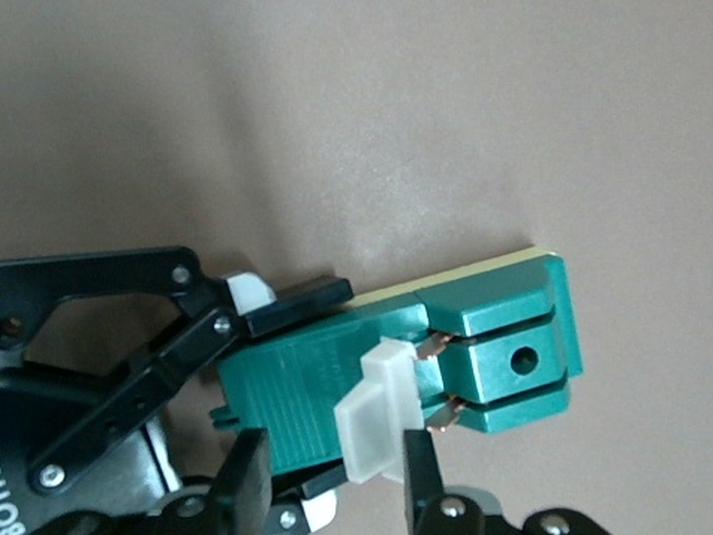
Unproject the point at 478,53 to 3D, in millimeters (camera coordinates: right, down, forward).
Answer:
(44, -76, 204)

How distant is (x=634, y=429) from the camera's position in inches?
9.26

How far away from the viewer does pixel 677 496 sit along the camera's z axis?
0.24 m

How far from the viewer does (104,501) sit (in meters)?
0.17

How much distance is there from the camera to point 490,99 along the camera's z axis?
0.681ft

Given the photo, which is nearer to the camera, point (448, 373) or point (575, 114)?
point (448, 373)

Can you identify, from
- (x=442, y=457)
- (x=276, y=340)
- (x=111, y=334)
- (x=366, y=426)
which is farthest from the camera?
(x=442, y=457)

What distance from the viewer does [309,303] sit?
0.609 feet

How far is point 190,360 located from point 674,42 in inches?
8.16

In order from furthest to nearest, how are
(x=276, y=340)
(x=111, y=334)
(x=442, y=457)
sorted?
(x=442, y=457), (x=111, y=334), (x=276, y=340)

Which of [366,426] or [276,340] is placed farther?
[276,340]

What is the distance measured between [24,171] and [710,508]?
0.985 ft

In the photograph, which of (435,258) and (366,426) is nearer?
(366,426)

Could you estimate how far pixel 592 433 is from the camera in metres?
0.23

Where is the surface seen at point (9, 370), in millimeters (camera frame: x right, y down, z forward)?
(-94, 28, 158)

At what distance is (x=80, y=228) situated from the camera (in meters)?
0.20

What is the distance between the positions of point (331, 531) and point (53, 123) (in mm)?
177

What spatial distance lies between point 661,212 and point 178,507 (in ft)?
0.66

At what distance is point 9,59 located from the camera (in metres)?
0.19

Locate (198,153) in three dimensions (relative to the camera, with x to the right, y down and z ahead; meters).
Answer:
(-0.054, -0.039, 0.197)

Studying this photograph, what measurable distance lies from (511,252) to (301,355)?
90 mm

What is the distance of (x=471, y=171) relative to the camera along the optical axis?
0.690 feet

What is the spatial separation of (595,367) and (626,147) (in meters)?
0.09
